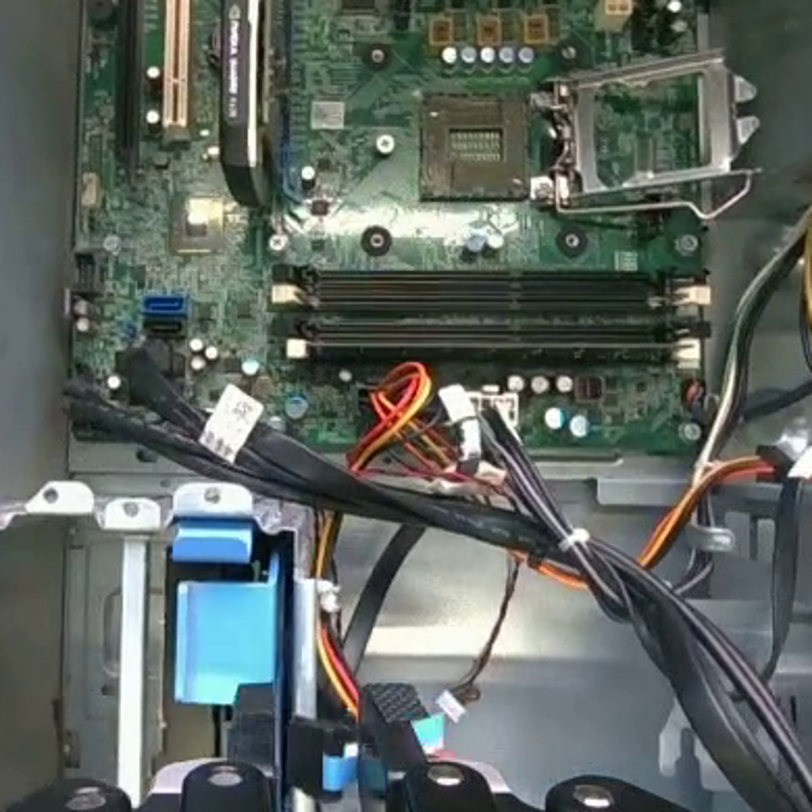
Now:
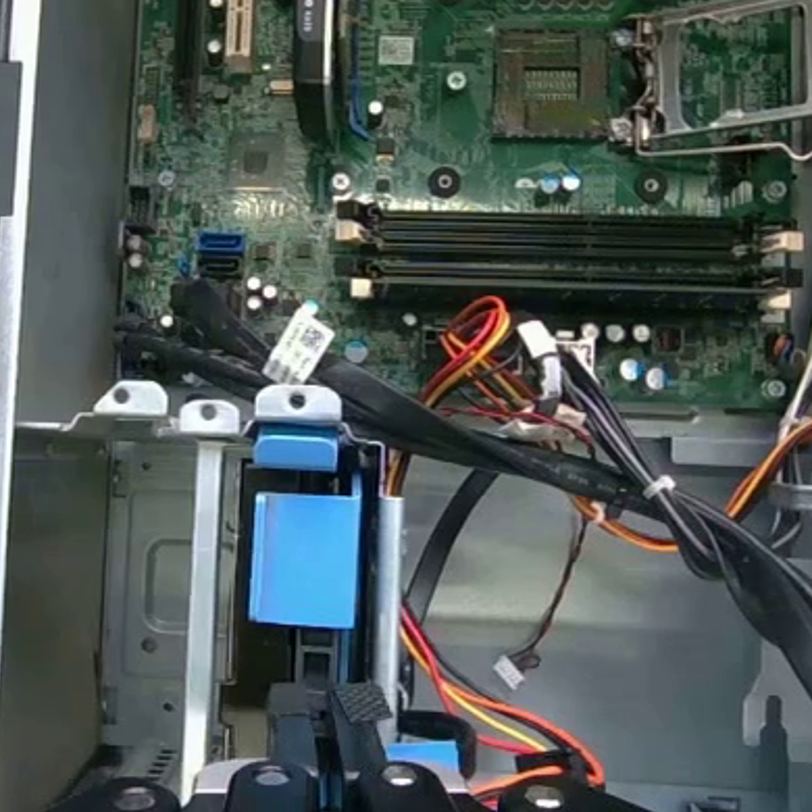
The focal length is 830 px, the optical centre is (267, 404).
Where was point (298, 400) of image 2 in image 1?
[213, 497]
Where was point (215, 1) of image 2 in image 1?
[152, 71]
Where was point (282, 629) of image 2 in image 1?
[206, 707]
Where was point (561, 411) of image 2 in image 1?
[482, 469]
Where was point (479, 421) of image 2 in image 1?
[406, 480]
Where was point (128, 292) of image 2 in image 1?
[77, 354]
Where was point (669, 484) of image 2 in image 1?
[583, 536]
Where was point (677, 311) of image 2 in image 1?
[598, 361]
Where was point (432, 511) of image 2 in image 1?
[370, 553]
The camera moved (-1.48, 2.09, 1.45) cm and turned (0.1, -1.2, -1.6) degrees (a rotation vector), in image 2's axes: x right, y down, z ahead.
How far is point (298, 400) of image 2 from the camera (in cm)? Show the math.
In image 1: (213, 497)
Lens distortion: small
With the camera's turn undone = (213, 497) rotated by (-0.1, 1.2, 1.6) degrees = (228, 497)
Shift in y = 497 - 400 = 97 px
Pixels from centre = 497 - 404 = 93 px
Depth = (focal length · move down - pixels from centre · move ahead) / shift = (830 · 2.09 - 93 · 1.45) / 97 = (1734.7 - 134.85) / 97 = 1599.85 / 97 = 16.5 cm
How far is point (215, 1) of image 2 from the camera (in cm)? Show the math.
In image 1: (152, 71)
Lens distortion: small
With the camera's turn undone = (152, 71) rotated by (-0.1, 1.2, 1.6) degrees = (179, 71)
Shift in y = 71 - 1 = 70 px
Pixels from centre = 71 - 404 = -333 px
Depth = (focal length · move down - pixels from centre · move ahead) / shift = (830 · 2.09 - (-333) · 1.45) / 70 = (1734.7 - (-482.85)) / 70 = 2217.55 / 70 = 31.7 cm
